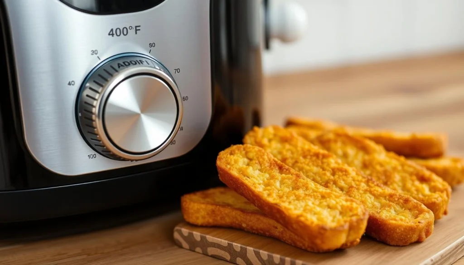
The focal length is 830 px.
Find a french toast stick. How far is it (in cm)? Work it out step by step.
Pixel: (350, 183)
Edge pixels: (255, 127), (428, 235)
Apparent span = √((428 - 255)² + (235 - 127)²) = 204 px
True span ≈ 10.4 cm
Depth = focal length · true span / apparent span = 830 · 10.4 / 204 = 42.3 cm
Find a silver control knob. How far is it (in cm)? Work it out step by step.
Pixel: (129, 108)
Edge pixels: (96, 150), (162, 66)
Apparent span = √((162 - 96)² + (150 - 66)²) = 107 px
True span ≈ 5.2 cm
Depth = focal length · true span / apparent span = 830 · 5.2 / 107 = 40.3 cm
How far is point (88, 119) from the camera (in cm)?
40.3
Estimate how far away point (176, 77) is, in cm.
42.9
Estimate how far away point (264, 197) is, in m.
0.398
